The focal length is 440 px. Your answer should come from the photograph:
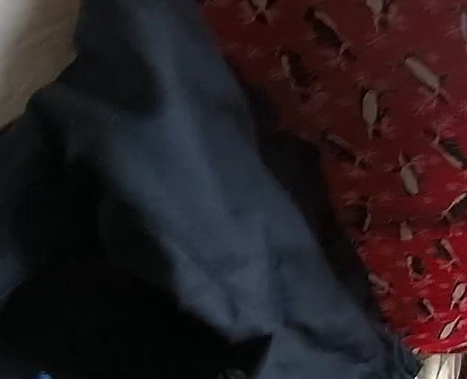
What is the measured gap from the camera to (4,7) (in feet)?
0.660

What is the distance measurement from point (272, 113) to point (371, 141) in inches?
4.13

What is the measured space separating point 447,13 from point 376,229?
254mm

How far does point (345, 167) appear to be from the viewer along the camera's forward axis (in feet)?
1.442

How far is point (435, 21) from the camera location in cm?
31.9

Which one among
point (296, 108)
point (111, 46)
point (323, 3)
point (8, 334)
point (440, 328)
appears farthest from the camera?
point (440, 328)

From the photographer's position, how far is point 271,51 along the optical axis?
0.379 metres

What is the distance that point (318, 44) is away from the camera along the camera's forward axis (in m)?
0.364

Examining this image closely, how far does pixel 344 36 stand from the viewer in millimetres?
352

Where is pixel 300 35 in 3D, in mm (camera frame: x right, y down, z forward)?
(63, -135, 362)

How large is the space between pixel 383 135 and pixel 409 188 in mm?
68

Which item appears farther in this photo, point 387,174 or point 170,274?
point 387,174

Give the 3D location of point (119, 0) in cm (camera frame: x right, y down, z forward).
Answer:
(-4.7, -8.8, 18.0)

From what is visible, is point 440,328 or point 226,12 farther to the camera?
point 440,328

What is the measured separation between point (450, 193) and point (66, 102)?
398mm

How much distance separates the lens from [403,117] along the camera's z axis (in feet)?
1.265

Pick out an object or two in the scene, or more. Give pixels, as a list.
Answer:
- dark navy garment (141, 202)

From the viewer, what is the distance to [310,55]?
374 millimetres
